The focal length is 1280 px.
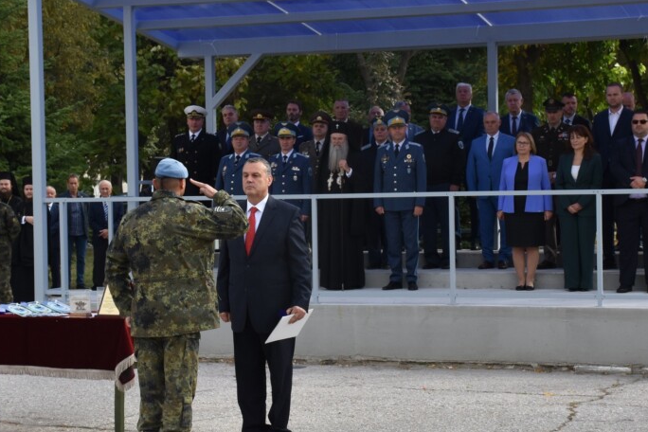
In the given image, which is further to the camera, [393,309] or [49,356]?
[393,309]

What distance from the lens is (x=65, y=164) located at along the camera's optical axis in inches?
915

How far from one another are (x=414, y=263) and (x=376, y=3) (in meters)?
3.64

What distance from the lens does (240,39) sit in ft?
55.2

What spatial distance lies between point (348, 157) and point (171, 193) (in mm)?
6153

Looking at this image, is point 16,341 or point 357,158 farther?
point 357,158

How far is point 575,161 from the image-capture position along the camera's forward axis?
1213 cm

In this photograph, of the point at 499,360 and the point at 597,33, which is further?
the point at 597,33

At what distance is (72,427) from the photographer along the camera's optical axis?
8956 mm

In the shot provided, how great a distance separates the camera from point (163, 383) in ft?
23.7

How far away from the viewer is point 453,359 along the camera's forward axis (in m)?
11.5

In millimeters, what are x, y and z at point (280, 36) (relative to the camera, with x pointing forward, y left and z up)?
(16614, 561, 2339)

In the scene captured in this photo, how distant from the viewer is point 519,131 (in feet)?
45.1

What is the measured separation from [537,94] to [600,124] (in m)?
18.6

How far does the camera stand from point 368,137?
14.6m

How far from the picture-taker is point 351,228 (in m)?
12.9

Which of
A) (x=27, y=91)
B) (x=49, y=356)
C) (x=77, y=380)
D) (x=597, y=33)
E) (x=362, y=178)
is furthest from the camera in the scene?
(x=27, y=91)

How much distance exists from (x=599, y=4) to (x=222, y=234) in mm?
8272

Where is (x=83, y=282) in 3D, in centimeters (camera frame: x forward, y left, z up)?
(1856, 349, -97)

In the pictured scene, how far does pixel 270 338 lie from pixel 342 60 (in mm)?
25123

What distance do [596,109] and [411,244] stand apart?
2107 centimetres

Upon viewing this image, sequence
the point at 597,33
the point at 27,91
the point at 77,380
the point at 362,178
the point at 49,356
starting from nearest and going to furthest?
1. the point at 49,356
2. the point at 77,380
3. the point at 362,178
4. the point at 597,33
5. the point at 27,91

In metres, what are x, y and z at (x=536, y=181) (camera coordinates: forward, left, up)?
(12.32, -2.05, 0.33)
